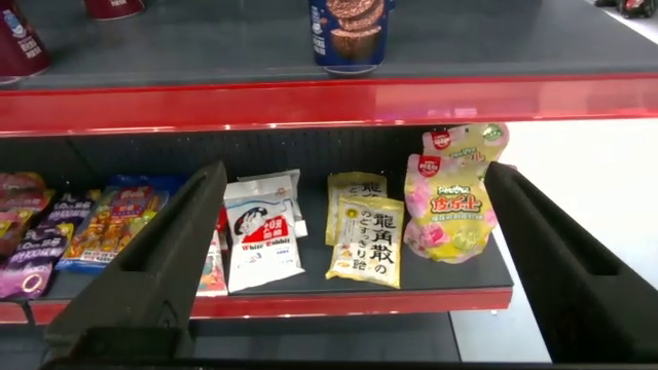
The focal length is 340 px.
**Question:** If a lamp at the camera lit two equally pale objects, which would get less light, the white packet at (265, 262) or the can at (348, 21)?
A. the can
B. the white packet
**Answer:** B. the white packet

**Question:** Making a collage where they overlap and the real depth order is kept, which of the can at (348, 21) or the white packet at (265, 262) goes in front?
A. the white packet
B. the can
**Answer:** B. the can

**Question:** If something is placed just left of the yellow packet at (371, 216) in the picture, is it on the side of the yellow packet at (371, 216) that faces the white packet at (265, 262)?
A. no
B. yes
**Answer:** B. yes

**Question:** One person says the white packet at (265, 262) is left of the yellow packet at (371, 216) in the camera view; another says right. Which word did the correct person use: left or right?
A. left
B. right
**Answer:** A. left

